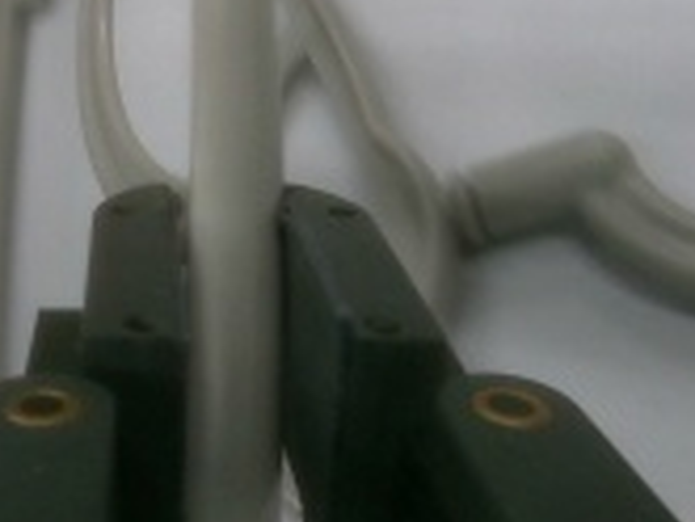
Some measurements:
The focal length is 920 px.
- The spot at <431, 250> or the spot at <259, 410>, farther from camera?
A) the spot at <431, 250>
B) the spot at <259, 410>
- A)
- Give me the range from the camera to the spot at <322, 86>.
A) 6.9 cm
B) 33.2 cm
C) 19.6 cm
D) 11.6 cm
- C)
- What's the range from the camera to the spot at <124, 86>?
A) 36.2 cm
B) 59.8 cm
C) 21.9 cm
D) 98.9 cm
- C)
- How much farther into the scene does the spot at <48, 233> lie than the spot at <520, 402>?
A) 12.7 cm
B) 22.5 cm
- A)
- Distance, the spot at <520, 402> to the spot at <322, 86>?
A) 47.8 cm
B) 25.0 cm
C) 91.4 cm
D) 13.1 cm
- D)
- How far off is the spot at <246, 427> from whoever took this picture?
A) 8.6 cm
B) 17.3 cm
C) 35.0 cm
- A)
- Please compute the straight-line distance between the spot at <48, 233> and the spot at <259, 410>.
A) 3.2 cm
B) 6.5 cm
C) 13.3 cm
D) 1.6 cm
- C)
